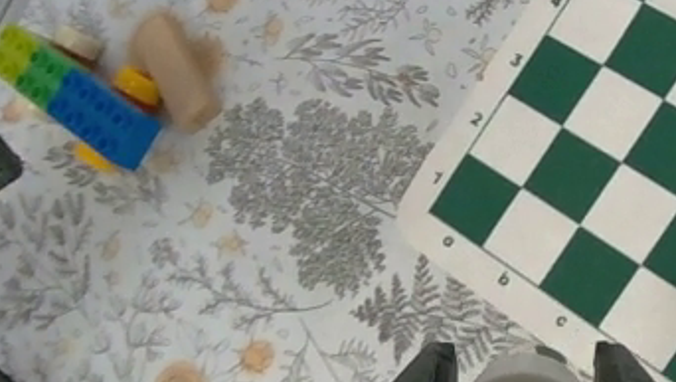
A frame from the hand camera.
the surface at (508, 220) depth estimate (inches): 16.9
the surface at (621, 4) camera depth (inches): 16.6
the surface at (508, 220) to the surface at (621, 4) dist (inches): 4.9
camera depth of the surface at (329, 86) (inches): 19.9
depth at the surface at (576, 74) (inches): 16.8
